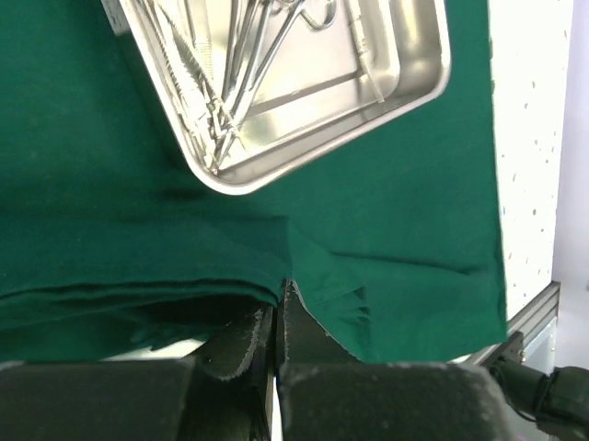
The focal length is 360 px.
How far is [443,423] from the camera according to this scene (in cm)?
3.0

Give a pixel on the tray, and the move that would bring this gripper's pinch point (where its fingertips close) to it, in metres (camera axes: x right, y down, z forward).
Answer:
[419,77], offset (0.108, -0.148, 0.153)

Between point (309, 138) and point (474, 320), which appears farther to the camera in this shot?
point (474, 320)

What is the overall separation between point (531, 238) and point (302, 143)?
0.52 m

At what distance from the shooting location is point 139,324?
17.8 cm

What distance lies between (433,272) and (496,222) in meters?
0.17

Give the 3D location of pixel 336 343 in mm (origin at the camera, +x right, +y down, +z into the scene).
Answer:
(8, 27, 82)

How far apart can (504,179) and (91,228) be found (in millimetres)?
502

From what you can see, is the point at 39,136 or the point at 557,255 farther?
the point at 557,255

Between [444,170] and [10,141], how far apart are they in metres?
0.36

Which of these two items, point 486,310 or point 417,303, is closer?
point 417,303

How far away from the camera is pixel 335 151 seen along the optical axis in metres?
0.28

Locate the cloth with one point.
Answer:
(185, 249)

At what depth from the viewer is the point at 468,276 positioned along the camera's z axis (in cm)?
43.7

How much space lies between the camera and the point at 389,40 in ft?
0.98

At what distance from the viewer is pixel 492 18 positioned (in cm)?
41.7

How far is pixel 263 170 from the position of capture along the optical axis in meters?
0.22

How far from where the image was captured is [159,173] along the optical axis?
200mm

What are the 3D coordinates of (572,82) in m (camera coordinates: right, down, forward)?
(0.474, -0.246, 0.617)
